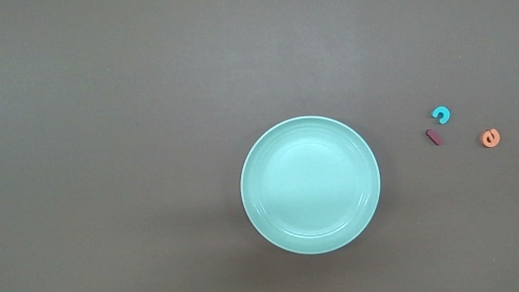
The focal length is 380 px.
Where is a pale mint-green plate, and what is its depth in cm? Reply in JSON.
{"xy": [310, 174], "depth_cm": 55.7}
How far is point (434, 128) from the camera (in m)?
0.56
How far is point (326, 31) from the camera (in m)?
0.54
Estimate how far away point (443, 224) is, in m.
0.58
